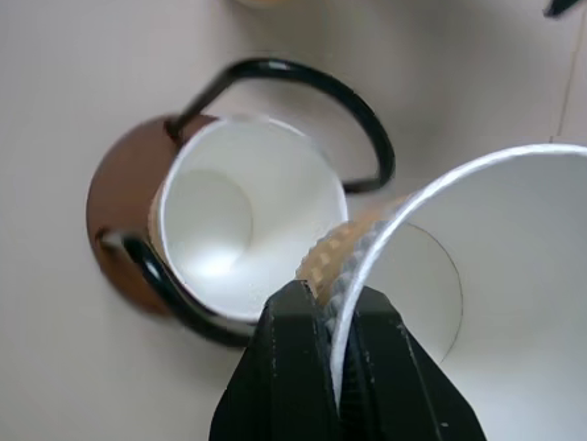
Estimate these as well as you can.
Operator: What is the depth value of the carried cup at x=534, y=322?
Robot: 0.126 metres.
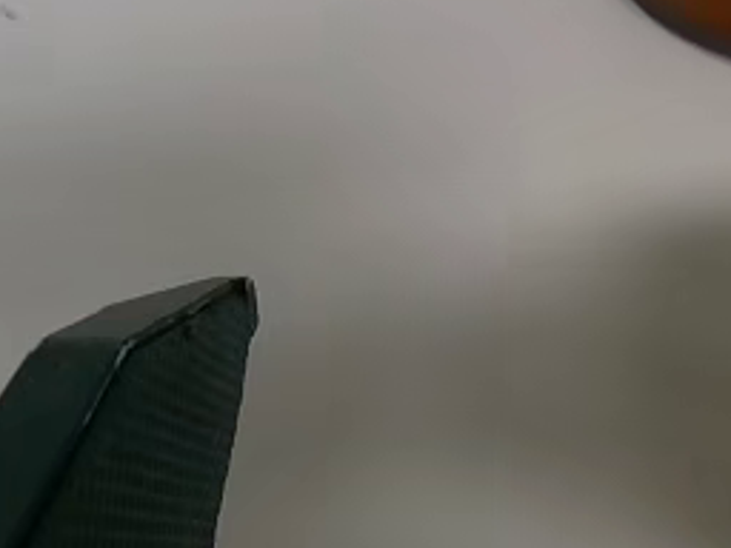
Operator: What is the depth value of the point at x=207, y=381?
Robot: 0.095 metres.
